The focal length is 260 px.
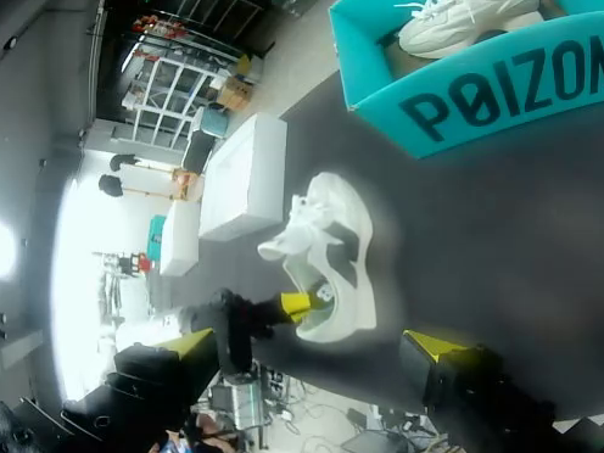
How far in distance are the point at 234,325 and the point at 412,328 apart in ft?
0.846

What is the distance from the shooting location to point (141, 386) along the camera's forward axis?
0.063 meters

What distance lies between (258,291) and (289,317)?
0.326 m

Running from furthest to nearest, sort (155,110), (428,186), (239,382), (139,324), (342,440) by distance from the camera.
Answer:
(155,110), (239,382), (342,440), (139,324), (428,186)

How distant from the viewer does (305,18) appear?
95.29 inches

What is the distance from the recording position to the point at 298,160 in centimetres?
60.8

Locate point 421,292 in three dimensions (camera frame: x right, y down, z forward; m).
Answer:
(0.168, 0.092, 0.323)

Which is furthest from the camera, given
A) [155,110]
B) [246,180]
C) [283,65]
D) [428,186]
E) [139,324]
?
[155,110]

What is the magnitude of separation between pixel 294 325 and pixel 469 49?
559mm

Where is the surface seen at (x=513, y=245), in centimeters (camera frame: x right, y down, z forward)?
(25.4, 1.9, 23.3)

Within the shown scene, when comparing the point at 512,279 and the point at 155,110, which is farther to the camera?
the point at 155,110

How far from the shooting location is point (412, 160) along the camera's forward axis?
0.368 m

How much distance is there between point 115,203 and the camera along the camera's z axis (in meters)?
3.689

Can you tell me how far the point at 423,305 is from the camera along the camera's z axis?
31.9 centimetres

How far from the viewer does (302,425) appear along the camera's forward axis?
1.465m

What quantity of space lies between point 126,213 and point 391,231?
472.2cm

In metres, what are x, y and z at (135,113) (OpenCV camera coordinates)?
(-3.323, -2.283, 3.996)

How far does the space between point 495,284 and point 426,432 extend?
3.215ft

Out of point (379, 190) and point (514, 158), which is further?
point (379, 190)

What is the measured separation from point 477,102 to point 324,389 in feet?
1.747

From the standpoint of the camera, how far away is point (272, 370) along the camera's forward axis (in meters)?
1.756

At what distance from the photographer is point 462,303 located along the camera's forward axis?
0.898 feet
